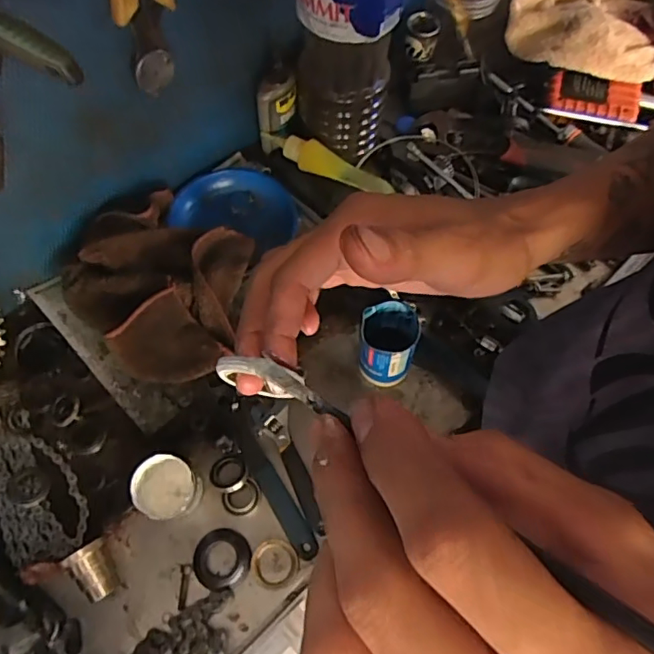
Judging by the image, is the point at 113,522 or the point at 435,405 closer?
the point at 113,522

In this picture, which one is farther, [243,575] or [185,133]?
[185,133]

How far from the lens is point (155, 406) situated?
0.53 meters

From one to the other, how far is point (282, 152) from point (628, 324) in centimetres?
44.6

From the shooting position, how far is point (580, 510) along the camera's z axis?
0.464 feet

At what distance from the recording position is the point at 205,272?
0.57 metres

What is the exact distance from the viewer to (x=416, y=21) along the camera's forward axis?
68.7 centimetres

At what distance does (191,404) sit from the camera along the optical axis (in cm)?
52.7

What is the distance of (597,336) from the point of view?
33.0cm

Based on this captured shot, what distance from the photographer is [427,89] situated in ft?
2.26

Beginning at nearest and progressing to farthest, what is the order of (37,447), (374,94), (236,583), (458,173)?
(236,583)
(37,447)
(374,94)
(458,173)

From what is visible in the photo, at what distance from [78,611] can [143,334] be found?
249mm

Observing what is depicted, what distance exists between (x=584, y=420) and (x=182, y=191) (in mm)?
481

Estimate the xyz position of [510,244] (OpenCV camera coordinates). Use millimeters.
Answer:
(83, -37, 241)

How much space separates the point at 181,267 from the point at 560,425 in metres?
0.40

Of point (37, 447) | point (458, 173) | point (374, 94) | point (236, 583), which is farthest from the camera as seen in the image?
point (458, 173)

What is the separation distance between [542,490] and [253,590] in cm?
39.2

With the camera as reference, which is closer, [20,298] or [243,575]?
[243,575]

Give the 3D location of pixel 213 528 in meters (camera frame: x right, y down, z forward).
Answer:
(-0.103, 0.184, 0.485)

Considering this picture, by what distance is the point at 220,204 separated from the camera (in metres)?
0.63

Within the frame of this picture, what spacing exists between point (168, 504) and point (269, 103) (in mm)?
429

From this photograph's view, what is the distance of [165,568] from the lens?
0.47 meters

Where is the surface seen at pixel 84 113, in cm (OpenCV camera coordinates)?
(-21.7, -19.2, 47.8)
